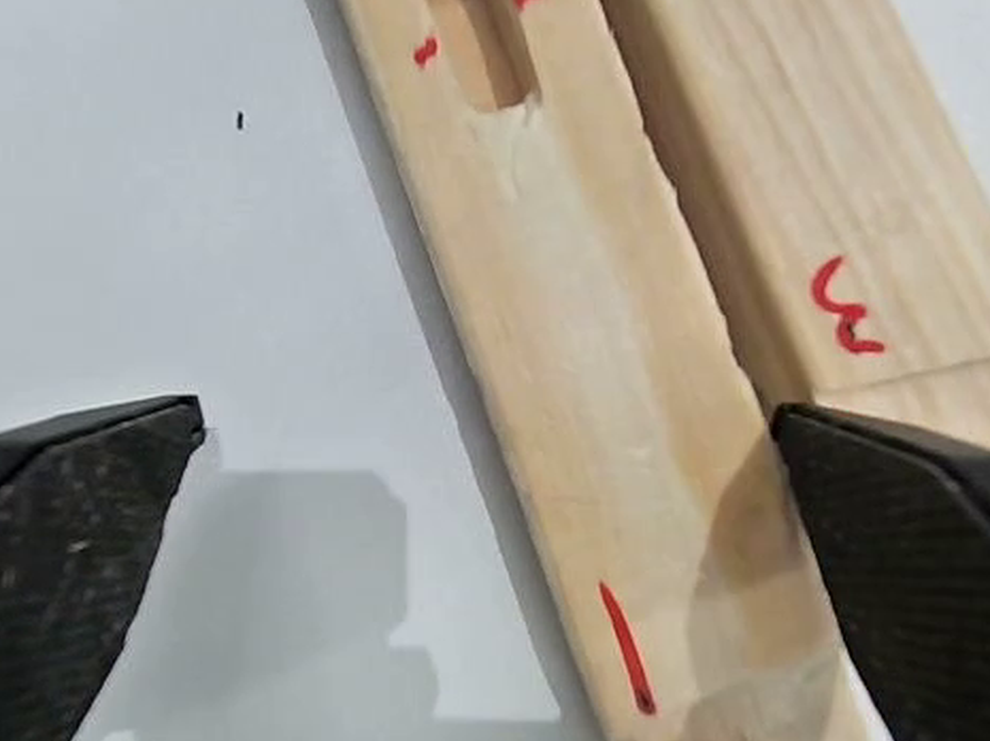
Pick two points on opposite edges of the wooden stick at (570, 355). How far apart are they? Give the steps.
Real size ≈ 4.0 cm
Endpoints: (483, 386), (716, 303)
Size in pixels = √((716 - 483)² + (386 - 303)²) = 247 px
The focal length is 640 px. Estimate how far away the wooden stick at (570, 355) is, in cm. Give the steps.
Depth = focal length · real size / size in pixels = 640 · 4.0 / 247 = 10.4 cm
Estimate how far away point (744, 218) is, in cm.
10.9
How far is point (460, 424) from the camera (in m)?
0.114
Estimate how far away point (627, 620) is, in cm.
9.6
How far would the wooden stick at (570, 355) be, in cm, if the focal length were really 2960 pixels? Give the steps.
Depth = focal length · real size / size in pixels = 2960 · 4.0 / 247 = 47.9 cm
